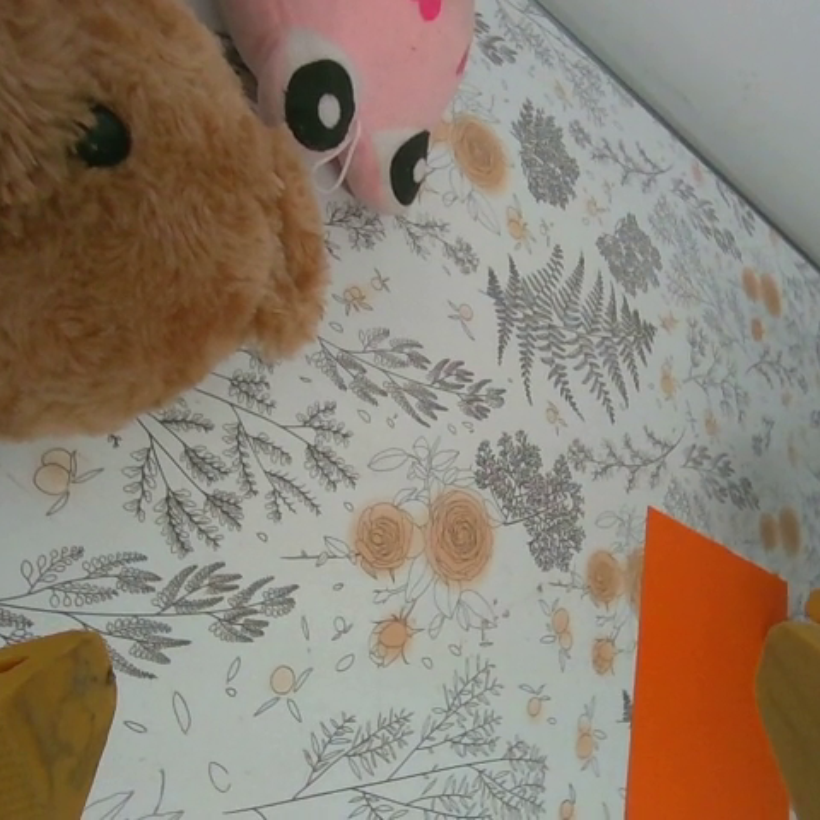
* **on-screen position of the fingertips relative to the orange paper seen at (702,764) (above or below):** above
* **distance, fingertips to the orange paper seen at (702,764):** 37.9cm
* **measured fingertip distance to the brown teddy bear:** 10.3cm
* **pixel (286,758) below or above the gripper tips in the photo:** below
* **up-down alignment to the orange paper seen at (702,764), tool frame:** 28.2cm down
